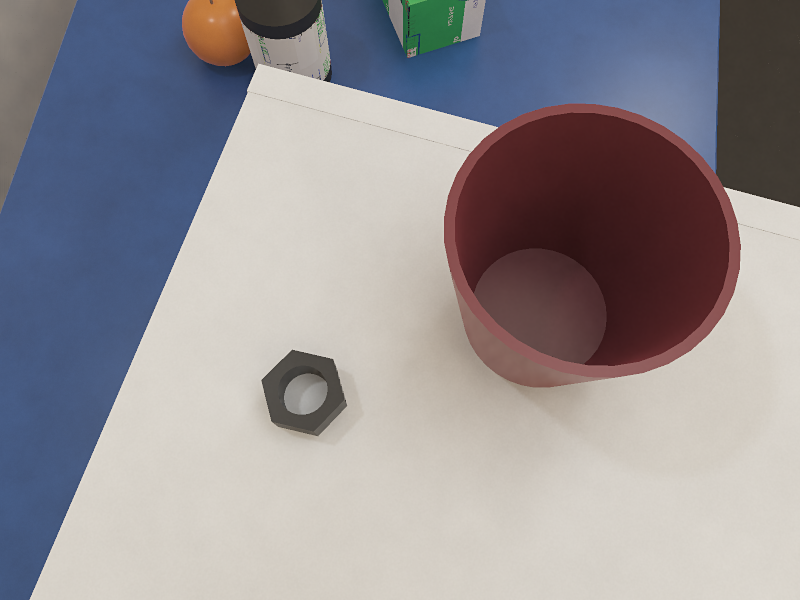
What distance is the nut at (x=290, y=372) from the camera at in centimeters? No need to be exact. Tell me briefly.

The depth of the nut at (x=290, y=372) is 25 cm.

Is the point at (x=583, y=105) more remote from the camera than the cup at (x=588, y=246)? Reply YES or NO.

NO.

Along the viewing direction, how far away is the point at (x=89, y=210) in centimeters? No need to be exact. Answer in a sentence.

From the viewpoint of this photo, the point at (x=89, y=210) is 58 cm away.

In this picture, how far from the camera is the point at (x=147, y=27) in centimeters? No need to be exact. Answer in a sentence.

The camera is separated from the point at (x=147, y=27) by 63 cm.

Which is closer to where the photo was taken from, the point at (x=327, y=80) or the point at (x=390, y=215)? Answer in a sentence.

Out of the point at (x=327, y=80) and the point at (x=390, y=215), closest to the camera is the point at (x=390, y=215).

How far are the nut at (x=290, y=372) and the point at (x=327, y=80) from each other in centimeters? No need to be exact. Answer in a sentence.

The nut at (x=290, y=372) and the point at (x=327, y=80) are 42 cm apart.

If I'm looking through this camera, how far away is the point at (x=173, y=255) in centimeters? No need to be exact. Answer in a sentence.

The distance between the lens and the point at (x=173, y=255) is 56 cm.

